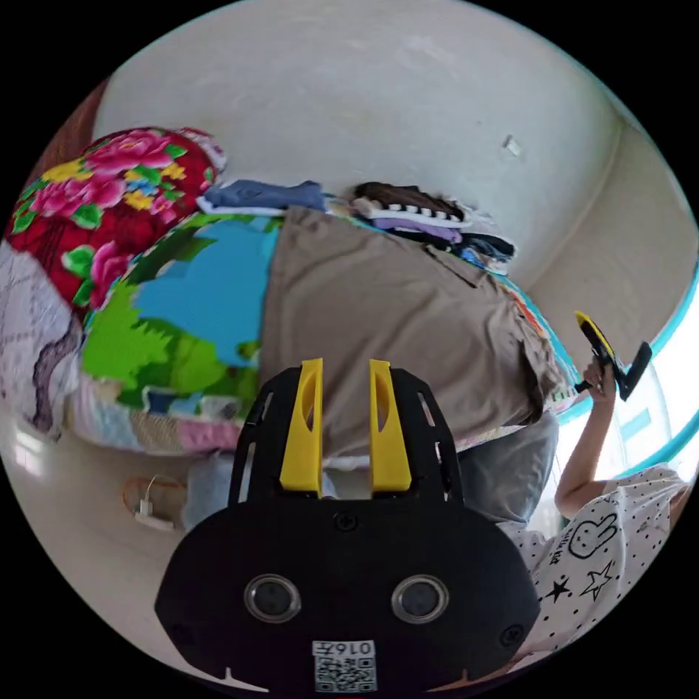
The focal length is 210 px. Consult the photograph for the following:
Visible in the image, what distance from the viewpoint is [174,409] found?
18.0cm

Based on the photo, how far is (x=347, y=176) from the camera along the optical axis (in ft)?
2.57

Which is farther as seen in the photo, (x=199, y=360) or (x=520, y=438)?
(x=520, y=438)

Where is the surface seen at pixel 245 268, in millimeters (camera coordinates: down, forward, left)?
(-156, 349, 198)

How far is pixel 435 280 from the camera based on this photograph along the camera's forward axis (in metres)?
0.54

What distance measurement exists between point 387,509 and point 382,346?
28.5 cm

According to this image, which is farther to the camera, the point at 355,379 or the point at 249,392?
the point at 355,379

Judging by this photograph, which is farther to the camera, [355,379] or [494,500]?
[494,500]

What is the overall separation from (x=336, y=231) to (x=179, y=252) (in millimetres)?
416

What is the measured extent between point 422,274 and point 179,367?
582 mm

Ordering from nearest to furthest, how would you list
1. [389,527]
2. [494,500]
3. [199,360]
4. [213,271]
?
1. [389,527]
2. [199,360]
3. [213,271]
4. [494,500]

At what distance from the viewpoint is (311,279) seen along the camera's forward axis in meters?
0.38

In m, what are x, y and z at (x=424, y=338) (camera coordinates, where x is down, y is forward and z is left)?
(-0.022, 0.367, -0.138)

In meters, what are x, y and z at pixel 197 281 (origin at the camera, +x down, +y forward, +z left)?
(-0.121, 0.295, 0.266)

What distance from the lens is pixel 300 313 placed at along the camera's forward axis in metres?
0.32

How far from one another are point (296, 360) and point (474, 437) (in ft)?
1.02

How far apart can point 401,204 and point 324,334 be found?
680 millimetres

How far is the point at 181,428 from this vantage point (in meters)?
0.19

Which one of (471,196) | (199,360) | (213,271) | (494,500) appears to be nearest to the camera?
(199,360)

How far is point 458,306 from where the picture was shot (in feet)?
1.60

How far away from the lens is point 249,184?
593 mm

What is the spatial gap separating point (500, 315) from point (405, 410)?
684 mm

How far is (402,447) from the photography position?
2.75 inches
